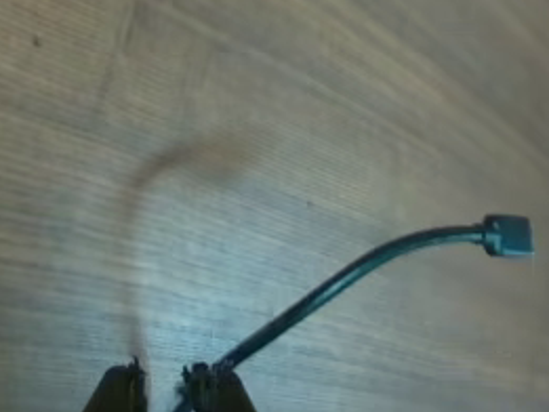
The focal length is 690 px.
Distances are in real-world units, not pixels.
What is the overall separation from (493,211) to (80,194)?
0.279 meters

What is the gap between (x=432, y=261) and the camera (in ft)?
1.223

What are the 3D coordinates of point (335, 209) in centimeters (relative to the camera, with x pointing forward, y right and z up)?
(30.9, 2.6, -0.1)

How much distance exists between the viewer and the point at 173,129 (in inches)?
9.34

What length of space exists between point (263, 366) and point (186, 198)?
8.1cm

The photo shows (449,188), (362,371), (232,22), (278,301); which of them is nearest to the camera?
(232,22)

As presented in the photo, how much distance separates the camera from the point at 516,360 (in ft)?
1.490

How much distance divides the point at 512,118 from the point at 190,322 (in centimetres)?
26.6

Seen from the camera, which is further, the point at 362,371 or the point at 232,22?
the point at 362,371

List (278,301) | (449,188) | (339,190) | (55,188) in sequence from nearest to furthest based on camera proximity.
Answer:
(55,188), (278,301), (339,190), (449,188)

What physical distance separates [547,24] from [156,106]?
1.060ft

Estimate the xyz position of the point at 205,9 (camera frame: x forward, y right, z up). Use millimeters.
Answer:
(244, -25, 71)

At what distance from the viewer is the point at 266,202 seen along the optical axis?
0.903ft

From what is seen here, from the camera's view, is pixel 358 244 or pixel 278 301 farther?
pixel 358 244

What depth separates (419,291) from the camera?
0.364m

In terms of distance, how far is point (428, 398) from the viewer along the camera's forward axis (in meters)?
0.378

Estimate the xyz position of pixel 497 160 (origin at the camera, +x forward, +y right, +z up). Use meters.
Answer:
(0.419, 0.128, 0.027)

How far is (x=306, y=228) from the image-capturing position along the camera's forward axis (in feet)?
0.966

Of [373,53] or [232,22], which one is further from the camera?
[373,53]

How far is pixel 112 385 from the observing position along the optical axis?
3.33 inches

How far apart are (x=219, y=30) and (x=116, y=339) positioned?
4.60 inches

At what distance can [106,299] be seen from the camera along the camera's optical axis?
8.74 inches

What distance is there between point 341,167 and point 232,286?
80mm
